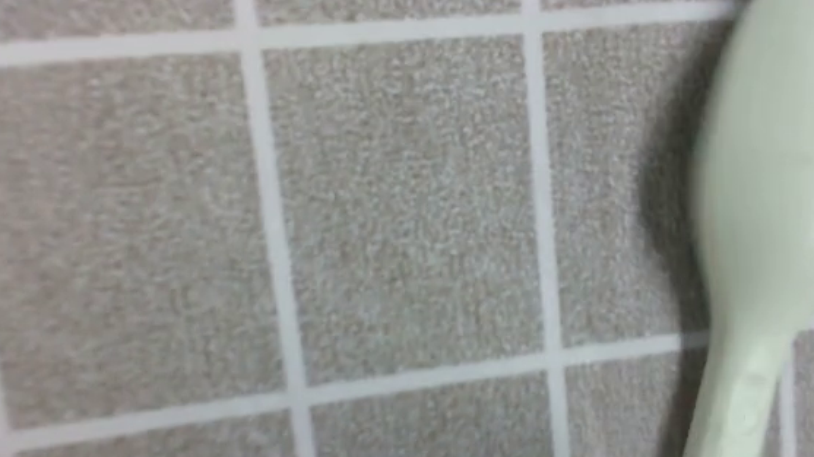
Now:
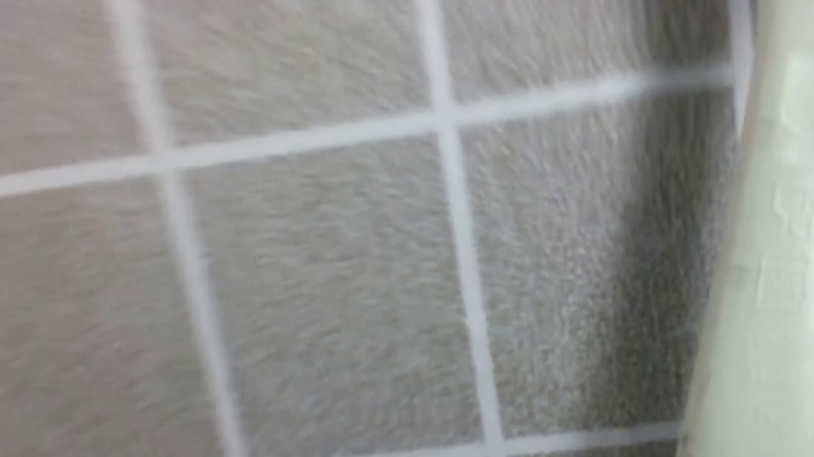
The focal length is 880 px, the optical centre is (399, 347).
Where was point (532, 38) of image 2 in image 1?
[634, 287]
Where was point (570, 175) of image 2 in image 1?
[657, 403]
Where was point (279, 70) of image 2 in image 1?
[410, 308]
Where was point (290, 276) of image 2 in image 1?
out of view
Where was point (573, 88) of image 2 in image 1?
[664, 329]
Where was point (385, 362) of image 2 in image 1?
out of view
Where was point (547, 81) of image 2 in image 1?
[644, 323]
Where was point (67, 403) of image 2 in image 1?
out of view
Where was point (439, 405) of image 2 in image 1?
out of view
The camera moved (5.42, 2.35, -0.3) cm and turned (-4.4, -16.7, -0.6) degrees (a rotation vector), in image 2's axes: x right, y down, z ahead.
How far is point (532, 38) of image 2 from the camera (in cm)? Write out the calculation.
Match in image 1: (634, 287)
Lens distortion: small
With the camera's turn undone = (634, 287) rotated by (4.4, 16.7, 0.6) degrees = (946, 210)
Parallax in x = 946 - 532 = 414 px
Pixels from centre = 946 - 399 = 547 px
Depth = (focal length * move right - pixels from centre * move ahead) / parallax = (880 * 5.42 - 547 * (-0.3)) / 414 = (4769.6 - (-164.1)) / 414 = 4933.7 / 414 = 11.9 cm
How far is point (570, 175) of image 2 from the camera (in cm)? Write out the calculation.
Match in image 1: (657, 403)
Lens distortion: small
With the camera's turn undone = (657, 403) rotated by (4.4, 16.7, 0.6) degrees = (970, 343)
Parallax in x = 970 - 570 = 400 px
Pixels from centre = 970 - 399 = 571 px
Depth = (focal length * move right - pixels from centre * move ahead) / parallax = (880 * 5.42 - 571 * (-0.3)) / 400 = (4769.6 - (-171.3)) / 400 = 4940.9 / 400 = 12.4 cm
